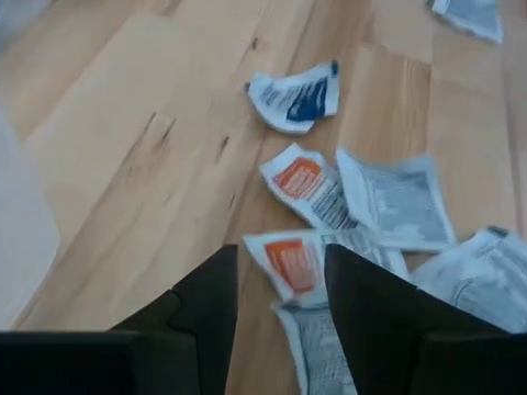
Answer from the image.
### Asked which side of the orange-printed packet seen at (301, 179) the white packet seen at (392, 193) is on, which answer would be a lie, left or right?
left

### After mirroring the image left-to-right, would the white packet seen at (392, 193) sit to the left or right of the orange-printed packet seen at (301, 179)?
left

